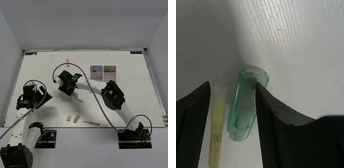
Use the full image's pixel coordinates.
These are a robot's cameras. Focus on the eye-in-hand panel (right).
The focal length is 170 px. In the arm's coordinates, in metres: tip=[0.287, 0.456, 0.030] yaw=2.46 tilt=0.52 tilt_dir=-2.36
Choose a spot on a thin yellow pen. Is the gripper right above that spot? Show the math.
Thin yellow pen: pixel (216, 125)
Spot straight below the gripper: (232, 79)
Gap right in the image ≈ -0.016 m
Gap up in the image ≈ -0.048 m
Image right, in the arm's axes = (cos(yaw), sin(yaw)) = (cos(2.46), sin(2.46)) = (-0.777, 0.630)
Image up, in the arm's axes = (-sin(yaw), cos(yaw)) = (-0.630, -0.777)
Move = gap right × image right + gap up × image up = -0.016 × (-0.777, 0.630) + (-0.048) × (-0.630, -0.777) = (0.043, 0.027) m
Goal = tip + move = (0.287, 0.456) + (0.043, 0.027) = (0.330, 0.483) m
Distance to move = √(0.043² + 0.027²) = 0.051 m
Lined up (within 0.02 m)? 0.051 ≥ 0.02, so no
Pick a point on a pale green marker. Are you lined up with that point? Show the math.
Pale green marker: pixel (246, 107)
Spot straight below the gripper: (232, 79)
Gap right in the image ≈ 0.012 m
Gap up in the image ≈ -0.023 m
Image right, in the arm's axes = (cos(yaw), sin(yaw)) = (cos(2.46), sin(2.46)) = (-0.777, 0.630)
Image up, in the arm's axes = (-sin(yaw), cos(yaw)) = (-0.630, -0.777)
Move = gap right × image right + gap up × image up = 0.012 × (-0.777, 0.630) + (-0.023) × (-0.630, -0.777) = (0.005, 0.025) m
Goal = tip + move = (0.287, 0.456) + (0.005, 0.025) = (0.292, 0.481) m
Distance to move = √(0.005² + 0.025²) = 0.025 m
Lined up (within 0.02 m)? 0.025 ≥ 0.02, so no
